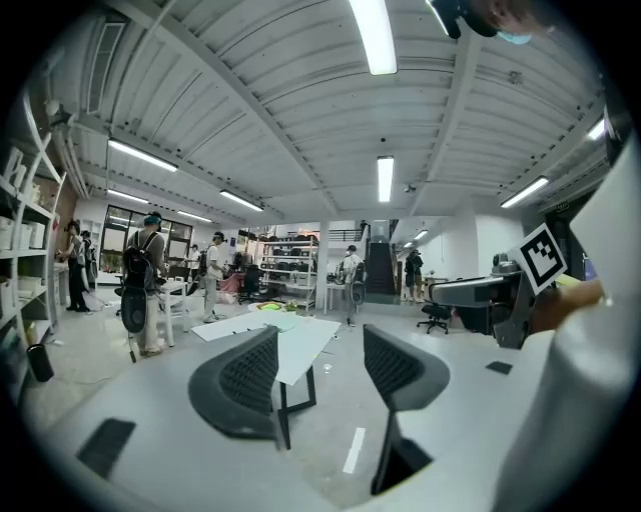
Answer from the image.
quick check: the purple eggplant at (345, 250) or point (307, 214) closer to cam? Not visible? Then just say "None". None
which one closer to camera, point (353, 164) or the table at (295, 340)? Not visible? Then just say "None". the table at (295, 340)
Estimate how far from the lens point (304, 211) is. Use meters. 4.5 m
